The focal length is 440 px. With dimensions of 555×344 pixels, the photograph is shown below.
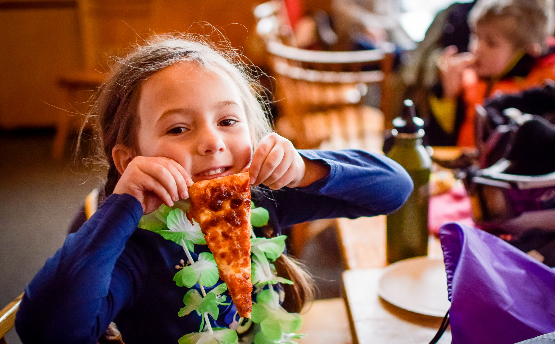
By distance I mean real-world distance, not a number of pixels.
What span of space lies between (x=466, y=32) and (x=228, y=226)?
2.72 m

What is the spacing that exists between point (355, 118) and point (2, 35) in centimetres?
384

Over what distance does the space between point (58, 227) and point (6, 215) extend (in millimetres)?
485

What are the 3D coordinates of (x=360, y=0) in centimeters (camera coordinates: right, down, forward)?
(83, -171, 436)

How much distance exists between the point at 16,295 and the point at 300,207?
1.95m

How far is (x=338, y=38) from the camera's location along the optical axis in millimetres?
4316

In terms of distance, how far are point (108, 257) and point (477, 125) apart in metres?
1.06

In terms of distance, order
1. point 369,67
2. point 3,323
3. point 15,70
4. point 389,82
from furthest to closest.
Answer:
point 15,70
point 369,67
point 389,82
point 3,323

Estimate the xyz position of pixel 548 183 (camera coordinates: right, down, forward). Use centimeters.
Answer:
(56, 2, 90)

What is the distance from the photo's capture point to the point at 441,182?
133 centimetres

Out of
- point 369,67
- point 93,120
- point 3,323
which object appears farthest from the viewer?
point 369,67

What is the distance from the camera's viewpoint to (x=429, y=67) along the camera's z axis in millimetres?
2611

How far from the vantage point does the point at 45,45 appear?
14.6 ft

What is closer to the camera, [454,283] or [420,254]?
[454,283]

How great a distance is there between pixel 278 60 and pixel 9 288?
1.82 meters

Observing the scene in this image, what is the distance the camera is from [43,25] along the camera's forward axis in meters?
4.39

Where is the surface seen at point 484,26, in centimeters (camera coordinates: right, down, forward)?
(96, -67, 202)

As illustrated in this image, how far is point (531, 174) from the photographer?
3.34 ft

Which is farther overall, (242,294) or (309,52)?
(309,52)

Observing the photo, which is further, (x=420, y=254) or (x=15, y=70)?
(x=15, y=70)

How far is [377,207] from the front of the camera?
848mm

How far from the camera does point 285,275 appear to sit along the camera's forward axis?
0.80 metres

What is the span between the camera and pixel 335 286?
224 cm
